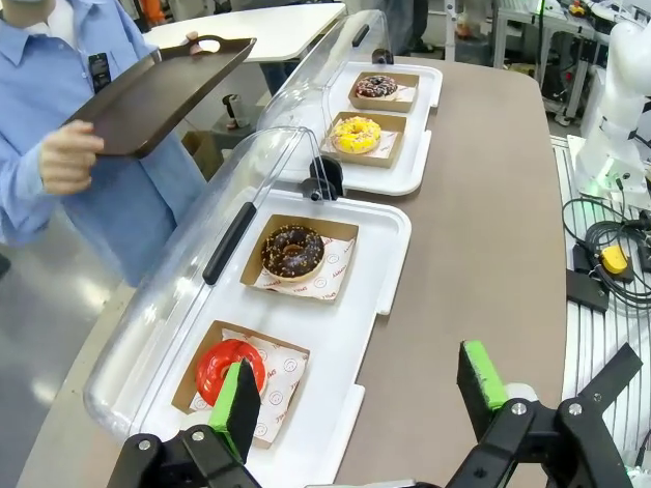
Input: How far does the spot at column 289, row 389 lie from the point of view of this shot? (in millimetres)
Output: 439 millimetres.
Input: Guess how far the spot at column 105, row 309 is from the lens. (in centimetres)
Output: 160.6 centimetres.
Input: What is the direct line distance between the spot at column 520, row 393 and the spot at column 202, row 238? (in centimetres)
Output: 32.8 centimetres.
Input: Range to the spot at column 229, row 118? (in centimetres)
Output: 179.8 centimetres.
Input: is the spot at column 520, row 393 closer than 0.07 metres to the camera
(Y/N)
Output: N.
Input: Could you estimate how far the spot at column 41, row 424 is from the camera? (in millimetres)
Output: 1257 millimetres.
